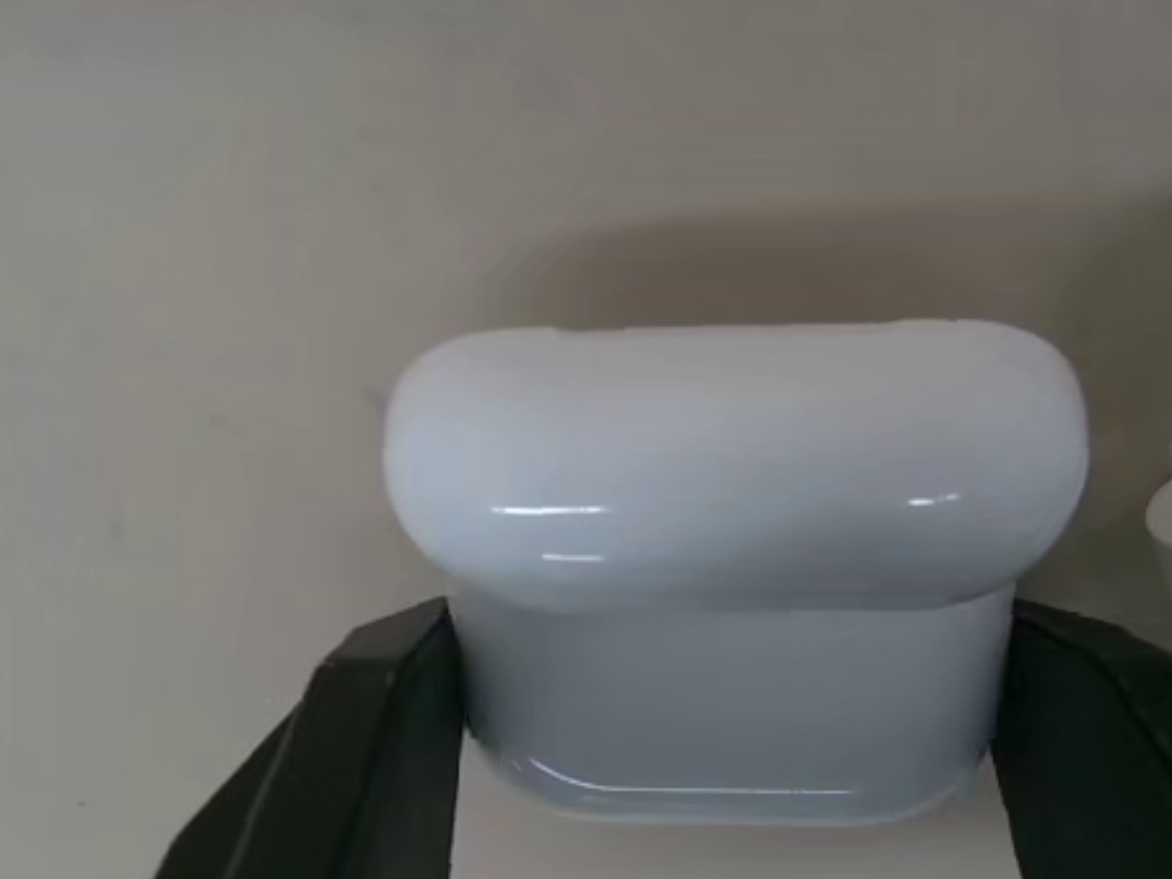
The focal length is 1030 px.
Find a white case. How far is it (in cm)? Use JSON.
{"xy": [735, 576], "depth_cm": 7.3}
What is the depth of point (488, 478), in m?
0.07
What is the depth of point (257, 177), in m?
0.09
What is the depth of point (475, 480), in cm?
7.2
